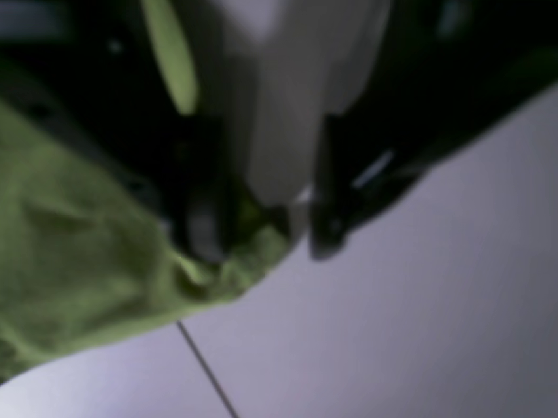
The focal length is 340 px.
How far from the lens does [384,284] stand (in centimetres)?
11.9

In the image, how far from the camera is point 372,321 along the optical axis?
12.0 cm

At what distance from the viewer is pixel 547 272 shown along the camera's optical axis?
0.386 feet

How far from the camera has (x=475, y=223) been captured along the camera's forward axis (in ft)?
0.384

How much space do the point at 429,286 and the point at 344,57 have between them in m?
0.081

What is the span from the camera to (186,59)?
11.2 cm

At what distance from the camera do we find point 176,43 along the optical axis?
0.111 m

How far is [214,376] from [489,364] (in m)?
0.093

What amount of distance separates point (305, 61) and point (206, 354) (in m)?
0.107

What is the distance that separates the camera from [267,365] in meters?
0.122

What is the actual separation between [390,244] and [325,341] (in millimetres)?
41

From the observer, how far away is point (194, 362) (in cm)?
12.3

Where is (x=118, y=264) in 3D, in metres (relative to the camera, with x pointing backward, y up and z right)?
(-0.118, -0.020, -0.056)

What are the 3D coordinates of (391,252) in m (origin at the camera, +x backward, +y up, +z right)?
(-0.118, -0.015, 0.039)

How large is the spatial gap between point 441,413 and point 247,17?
0.478 feet

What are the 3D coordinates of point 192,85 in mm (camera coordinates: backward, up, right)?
(-113, 43, -30)

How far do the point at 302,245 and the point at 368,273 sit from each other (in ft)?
0.080

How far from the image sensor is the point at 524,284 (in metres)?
0.118
